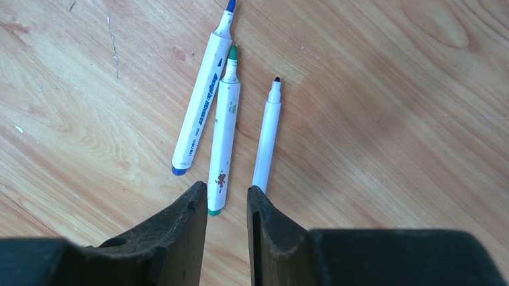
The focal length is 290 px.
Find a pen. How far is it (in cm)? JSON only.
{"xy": [219, 43], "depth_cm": 15.7}
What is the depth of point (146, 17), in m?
0.168
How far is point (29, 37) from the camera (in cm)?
18.5
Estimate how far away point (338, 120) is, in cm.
17.2
